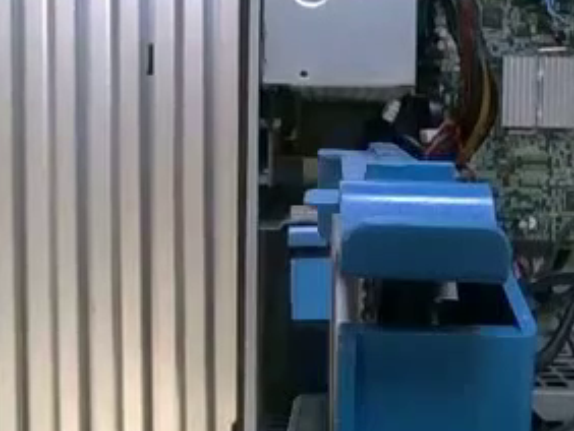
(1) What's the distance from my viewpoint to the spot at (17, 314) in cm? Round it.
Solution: 51cm.
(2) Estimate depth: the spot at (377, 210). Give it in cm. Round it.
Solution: 9cm.
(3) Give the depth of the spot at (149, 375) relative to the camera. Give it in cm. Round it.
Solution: 51cm.
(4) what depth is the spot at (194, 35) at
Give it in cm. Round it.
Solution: 49cm.
